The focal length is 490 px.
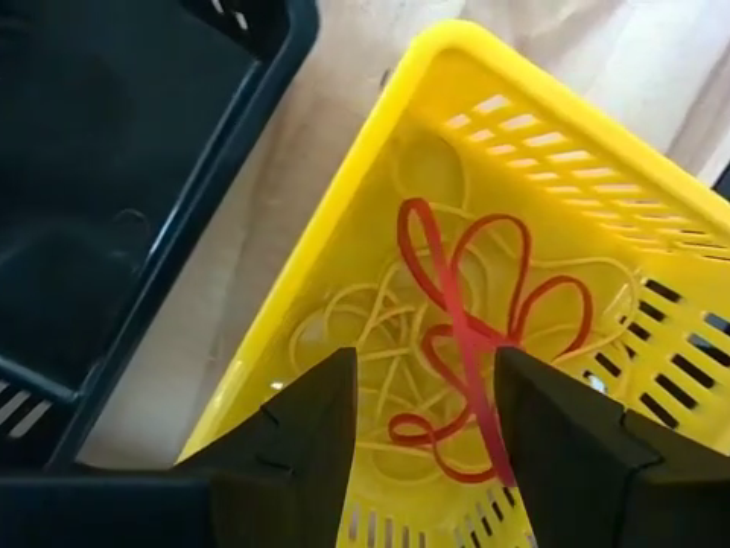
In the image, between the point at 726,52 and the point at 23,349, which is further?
the point at 23,349

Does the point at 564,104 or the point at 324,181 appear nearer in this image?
the point at 564,104

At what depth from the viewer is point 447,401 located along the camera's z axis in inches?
6.42

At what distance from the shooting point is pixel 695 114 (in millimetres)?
140

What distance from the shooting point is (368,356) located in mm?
157

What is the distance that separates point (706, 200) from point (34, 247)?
17.3 cm

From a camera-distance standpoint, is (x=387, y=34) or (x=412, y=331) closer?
(x=387, y=34)

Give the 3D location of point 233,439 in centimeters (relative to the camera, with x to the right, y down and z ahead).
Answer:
(-1.7, 2.2, 6.5)

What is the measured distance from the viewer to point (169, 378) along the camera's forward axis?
16.5 centimetres

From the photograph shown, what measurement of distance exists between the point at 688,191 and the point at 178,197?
0.128m

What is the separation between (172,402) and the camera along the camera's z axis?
6.61 inches

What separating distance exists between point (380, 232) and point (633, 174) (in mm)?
71

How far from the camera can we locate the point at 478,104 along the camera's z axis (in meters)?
0.107

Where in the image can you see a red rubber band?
(464, 328)

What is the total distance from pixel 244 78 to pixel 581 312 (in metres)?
0.124

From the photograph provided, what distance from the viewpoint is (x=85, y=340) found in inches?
6.22

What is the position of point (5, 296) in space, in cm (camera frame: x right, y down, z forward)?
(-10.9, 0.7, 15.3)

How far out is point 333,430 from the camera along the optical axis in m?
0.076
